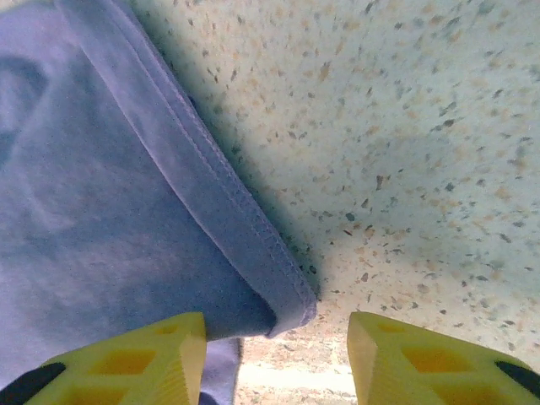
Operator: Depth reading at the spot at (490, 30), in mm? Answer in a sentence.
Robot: It's roughly 96mm from the lens.
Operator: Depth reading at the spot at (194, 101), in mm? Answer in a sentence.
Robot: It's roughly 133mm from the lens.
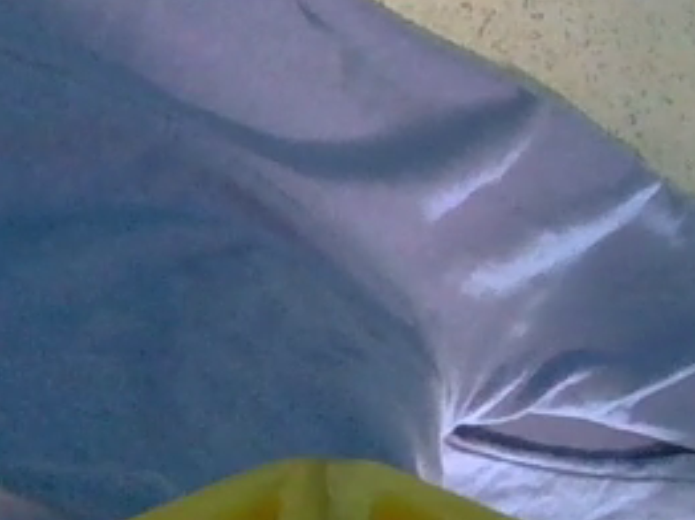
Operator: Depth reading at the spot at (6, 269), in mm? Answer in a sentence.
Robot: It's roughly 226mm from the lens.
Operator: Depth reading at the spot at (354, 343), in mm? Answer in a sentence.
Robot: It's roughly 295mm from the lens.
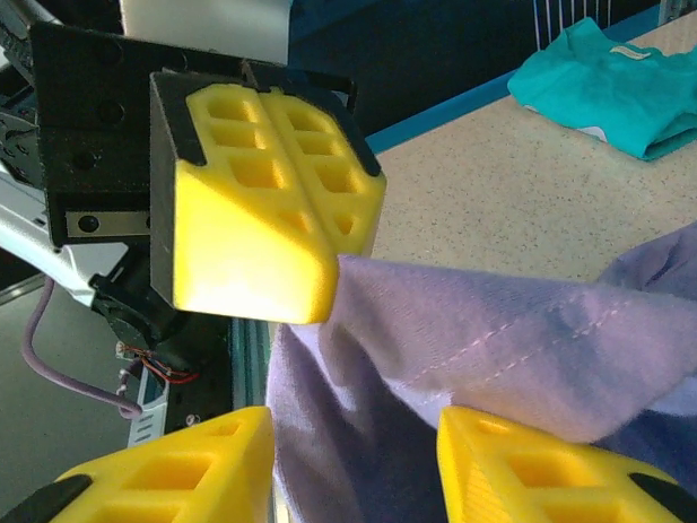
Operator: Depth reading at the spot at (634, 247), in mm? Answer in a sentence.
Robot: It's roughly 363mm from the lens.
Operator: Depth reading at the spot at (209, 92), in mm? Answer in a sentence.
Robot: It's roughly 108mm from the lens.
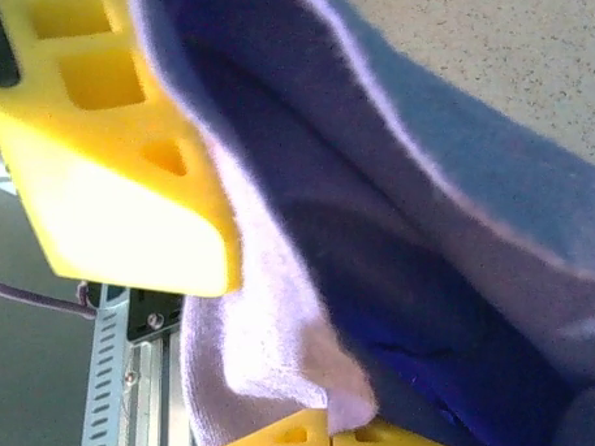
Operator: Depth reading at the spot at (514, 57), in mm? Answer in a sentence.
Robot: It's roughly 400mm from the lens.
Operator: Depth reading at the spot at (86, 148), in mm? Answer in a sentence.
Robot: It's roughly 66mm from the lens.
